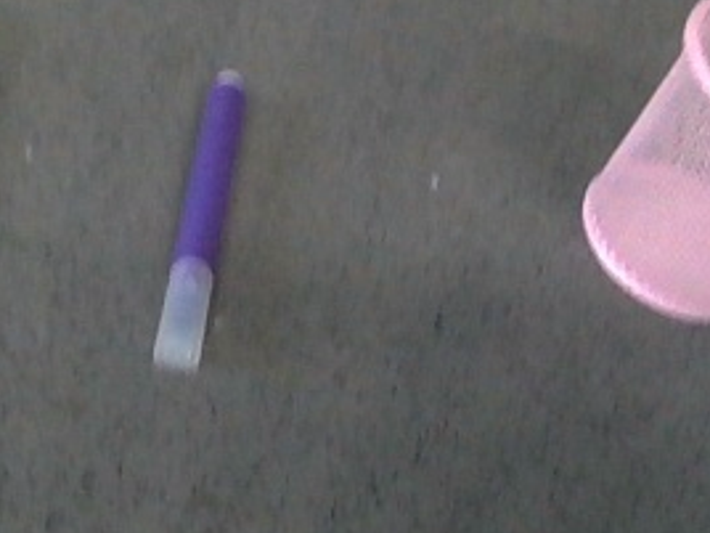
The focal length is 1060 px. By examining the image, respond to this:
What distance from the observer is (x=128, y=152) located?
40.2 cm

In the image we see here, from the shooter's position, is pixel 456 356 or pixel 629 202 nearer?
pixel 456 356

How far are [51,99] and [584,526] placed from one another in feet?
0.829

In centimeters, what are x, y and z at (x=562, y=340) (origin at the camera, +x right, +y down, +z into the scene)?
(7.7, 2.8, 40.1)

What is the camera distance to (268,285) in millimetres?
380

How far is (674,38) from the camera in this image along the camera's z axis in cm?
54.6

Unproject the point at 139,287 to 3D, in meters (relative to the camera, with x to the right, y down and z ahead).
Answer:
(-0.075, 0.007, 0.365)

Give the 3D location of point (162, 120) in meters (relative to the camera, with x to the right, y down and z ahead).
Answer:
(-0.077, -0.058, 0.418)

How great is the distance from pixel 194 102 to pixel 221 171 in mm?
45

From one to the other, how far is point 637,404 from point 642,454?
0.069 ft

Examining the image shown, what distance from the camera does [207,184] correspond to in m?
0.394

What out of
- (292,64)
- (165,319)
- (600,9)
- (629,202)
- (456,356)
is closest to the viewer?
(165,319)

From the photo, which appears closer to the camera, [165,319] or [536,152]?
[165,319]

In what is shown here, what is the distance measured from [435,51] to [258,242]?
151mm

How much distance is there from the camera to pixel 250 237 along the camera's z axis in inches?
15.42

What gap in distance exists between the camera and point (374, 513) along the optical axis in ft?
1.099

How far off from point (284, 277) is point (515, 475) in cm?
10.7

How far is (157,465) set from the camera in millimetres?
325

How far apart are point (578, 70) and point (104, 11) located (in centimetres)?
22.2

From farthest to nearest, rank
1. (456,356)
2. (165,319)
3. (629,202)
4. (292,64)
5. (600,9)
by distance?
(600,9)
(292,64)
(629,202)
(456,356)
(165,319)

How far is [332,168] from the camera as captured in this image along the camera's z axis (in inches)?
16.75

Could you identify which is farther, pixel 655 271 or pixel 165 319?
pixel 655 271

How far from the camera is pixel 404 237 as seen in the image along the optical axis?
412mm
